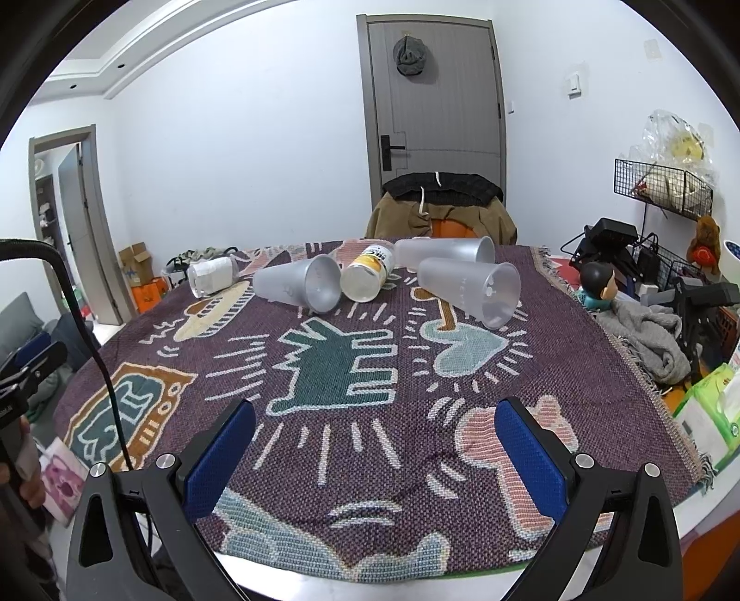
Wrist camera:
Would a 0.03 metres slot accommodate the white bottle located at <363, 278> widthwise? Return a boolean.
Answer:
false
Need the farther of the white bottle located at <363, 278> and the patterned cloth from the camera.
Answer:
The white bottle is further.
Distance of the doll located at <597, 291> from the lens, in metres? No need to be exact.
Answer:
Looks like 0.33 metres.
